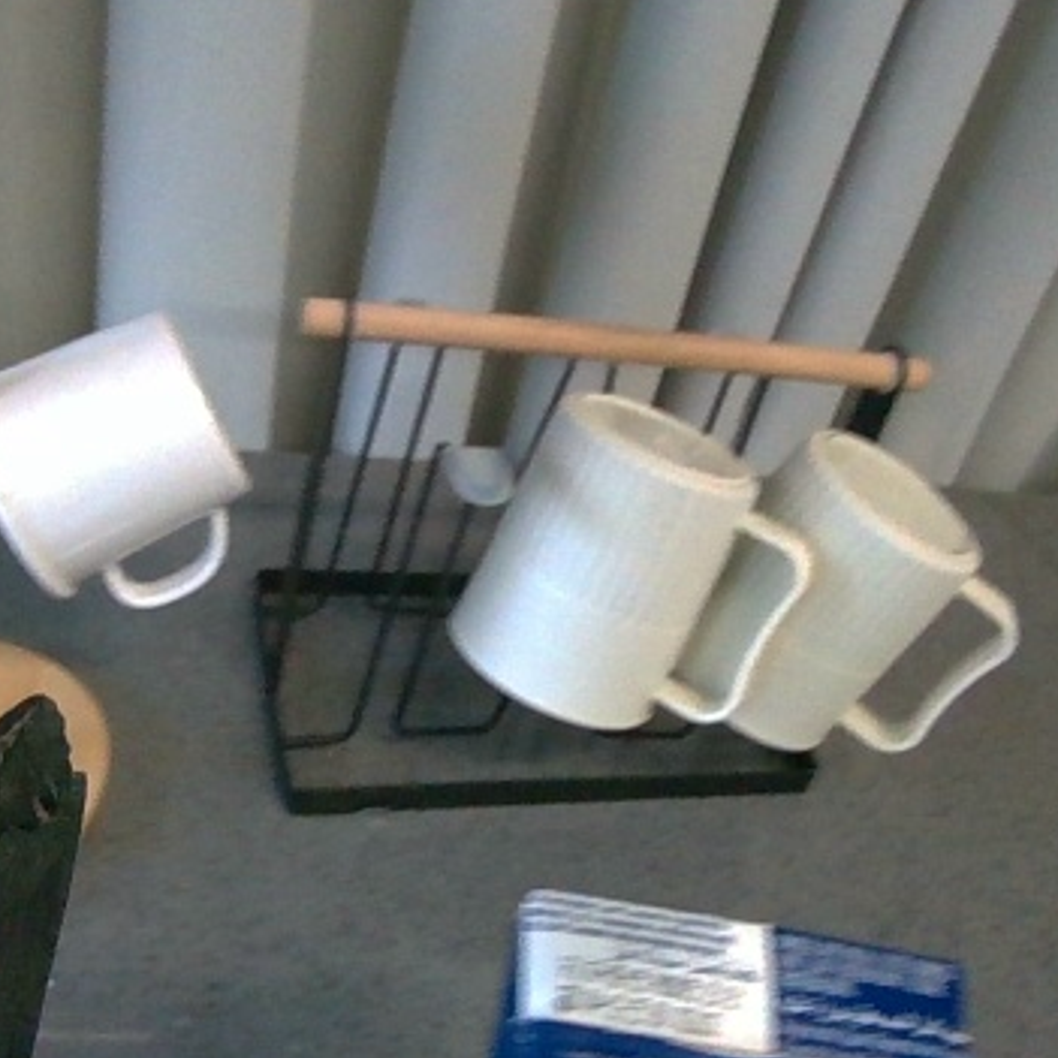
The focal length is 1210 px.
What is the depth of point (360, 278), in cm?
62.2
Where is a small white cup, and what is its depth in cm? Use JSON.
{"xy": [94, 444], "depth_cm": 34.2}
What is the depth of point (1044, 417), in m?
0.756
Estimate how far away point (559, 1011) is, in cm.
18.1
